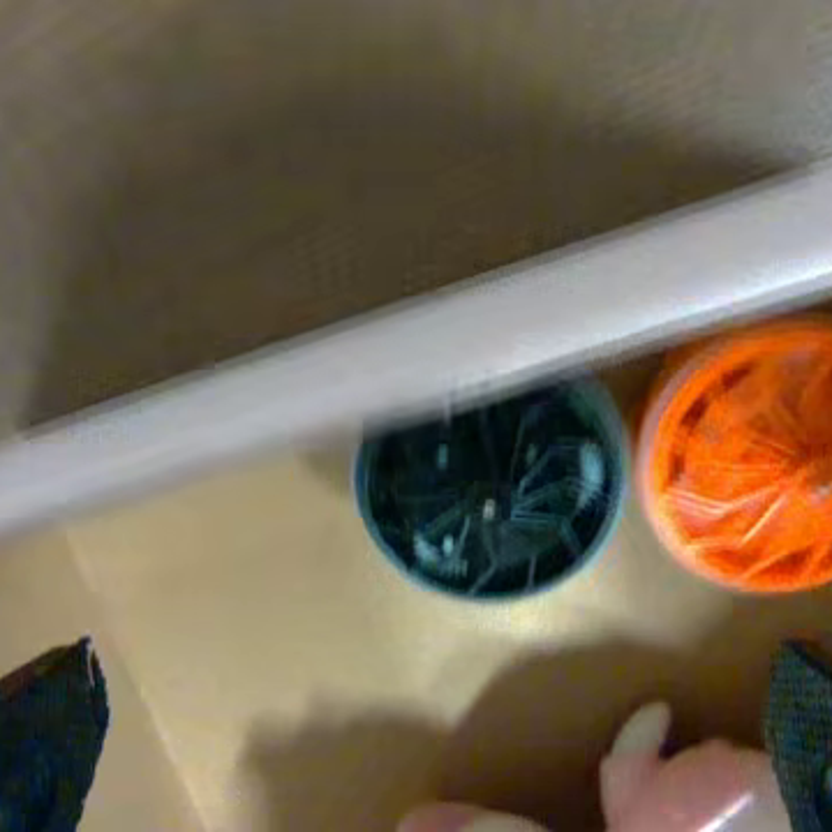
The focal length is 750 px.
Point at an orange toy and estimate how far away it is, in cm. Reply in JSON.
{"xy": [784, 447], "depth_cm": 13.5}
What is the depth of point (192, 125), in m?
0.15
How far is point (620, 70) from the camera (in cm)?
14.4
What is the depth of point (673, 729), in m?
0.17
